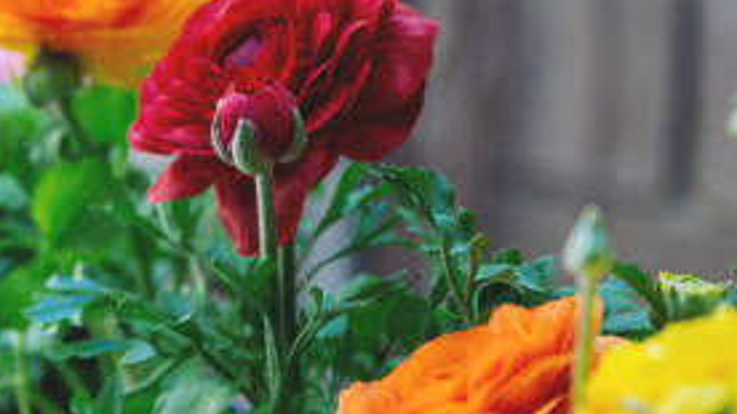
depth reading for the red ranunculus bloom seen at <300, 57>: 72.0 centimetres
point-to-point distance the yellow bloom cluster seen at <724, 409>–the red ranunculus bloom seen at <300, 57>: 18.6 centimetres
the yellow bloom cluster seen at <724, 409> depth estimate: 57.6 centimetres
